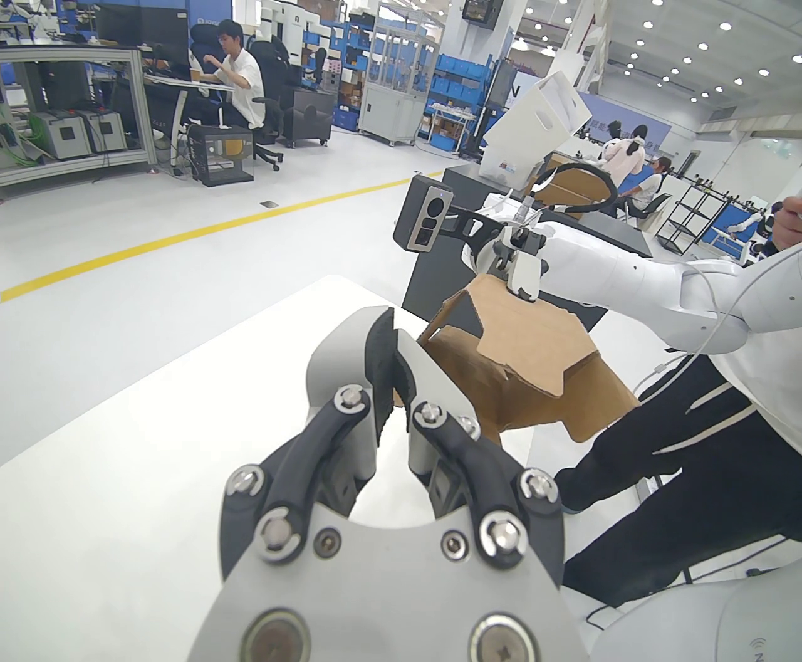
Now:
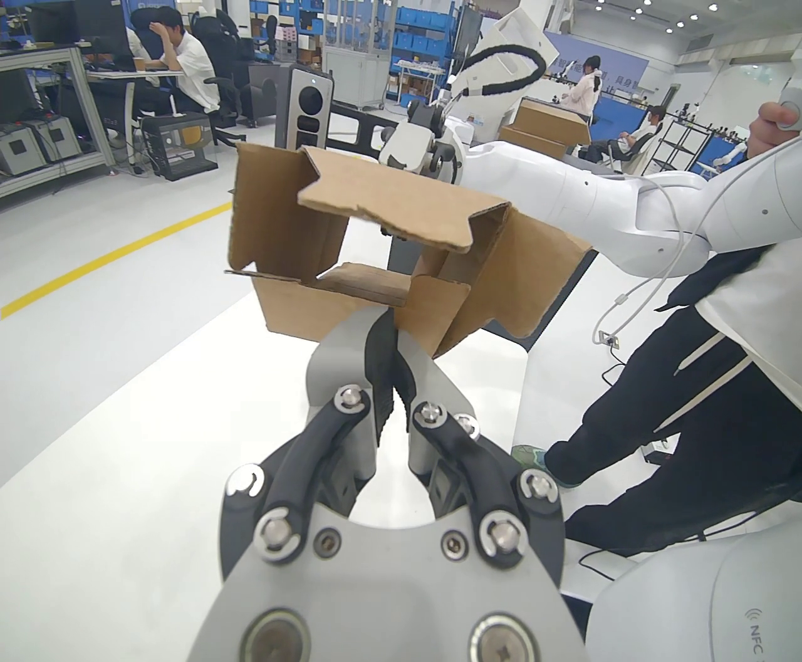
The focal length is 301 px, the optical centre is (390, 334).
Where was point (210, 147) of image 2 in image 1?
[249, 160]
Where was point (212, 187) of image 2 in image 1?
[245, 198]
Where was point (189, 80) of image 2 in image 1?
[240, 96]
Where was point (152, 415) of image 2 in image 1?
[180, 404]
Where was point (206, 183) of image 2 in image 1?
[240, 193]
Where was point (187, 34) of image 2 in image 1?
[244, 51]
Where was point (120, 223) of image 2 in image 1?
[154, 219]
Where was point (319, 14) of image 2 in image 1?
[365, 51]
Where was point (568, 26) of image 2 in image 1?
[596, 87]
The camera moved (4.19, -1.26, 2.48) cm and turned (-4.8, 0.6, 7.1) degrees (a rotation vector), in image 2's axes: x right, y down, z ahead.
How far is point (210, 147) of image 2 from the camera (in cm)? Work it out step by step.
Same point in image 1: (249, 160)
Lens distortion: too large to triangulate
Estimated depth ≈ 286.8 cm
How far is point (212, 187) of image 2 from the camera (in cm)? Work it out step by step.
Same point in image 1: (245, 198)
Lens distortion: small
Without the rotation = (245, 198) rotated by (4.8, -0.6, -7.1) degrees = (217, 186)
Parallax in x = 217 − 212 = 5 px, too small to triangulate
Estimated depth ≈ 237.3 cm
